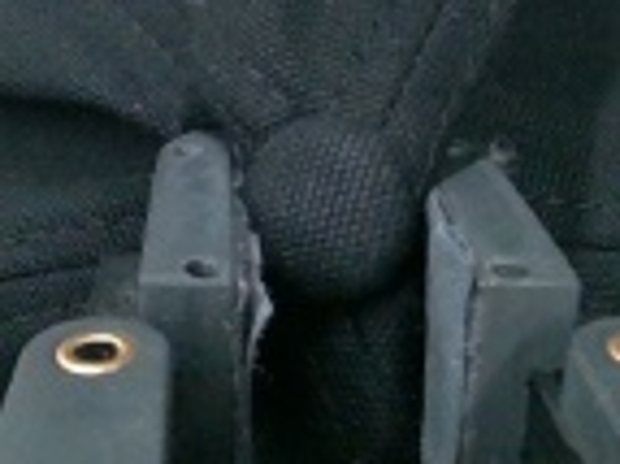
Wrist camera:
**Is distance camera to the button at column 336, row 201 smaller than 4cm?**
no

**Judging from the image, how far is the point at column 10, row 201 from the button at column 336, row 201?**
approximately 3.9cm

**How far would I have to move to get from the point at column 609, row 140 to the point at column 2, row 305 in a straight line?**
approximately 7.1cm

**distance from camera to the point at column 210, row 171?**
approximately 9.3cm

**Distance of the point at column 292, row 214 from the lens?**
approximately 9.4cm

